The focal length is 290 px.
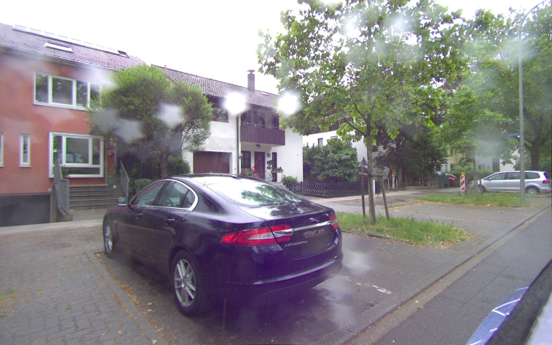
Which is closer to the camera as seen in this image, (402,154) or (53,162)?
(53,162)

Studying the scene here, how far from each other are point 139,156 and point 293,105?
9458mm

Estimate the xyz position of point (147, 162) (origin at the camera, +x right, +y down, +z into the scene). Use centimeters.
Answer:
(-607, -31, 1387)

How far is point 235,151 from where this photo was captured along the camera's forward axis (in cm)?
1716

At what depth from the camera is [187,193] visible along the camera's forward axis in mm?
3449

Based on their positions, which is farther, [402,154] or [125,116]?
[402,154]

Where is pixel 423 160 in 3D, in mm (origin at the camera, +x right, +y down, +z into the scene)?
(13134, -700, 24830)

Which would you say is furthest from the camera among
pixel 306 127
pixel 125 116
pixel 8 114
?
pixel 8 114

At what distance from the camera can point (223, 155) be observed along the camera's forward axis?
16978mm

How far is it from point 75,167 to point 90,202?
3790 millimetres

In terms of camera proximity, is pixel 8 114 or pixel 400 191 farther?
pixel 400 191

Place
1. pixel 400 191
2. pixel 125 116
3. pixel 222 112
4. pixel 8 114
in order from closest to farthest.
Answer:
pixel 125 116 < pixel 8 114 < pixel 222 112 < pixel 400 191

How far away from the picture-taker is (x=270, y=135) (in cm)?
1886

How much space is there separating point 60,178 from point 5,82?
181 inches

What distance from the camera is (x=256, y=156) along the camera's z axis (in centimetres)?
1990

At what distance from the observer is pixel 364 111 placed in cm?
840

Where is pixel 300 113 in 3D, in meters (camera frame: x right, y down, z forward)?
(0.71, -1.36, 7.16)

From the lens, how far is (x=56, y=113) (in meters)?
13.6

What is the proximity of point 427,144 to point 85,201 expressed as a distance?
85.5 feet

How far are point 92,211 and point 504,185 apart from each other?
977 inches

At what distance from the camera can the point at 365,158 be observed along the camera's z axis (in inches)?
1158

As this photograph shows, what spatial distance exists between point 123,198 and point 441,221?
27.4 feet

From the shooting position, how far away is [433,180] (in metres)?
27.5
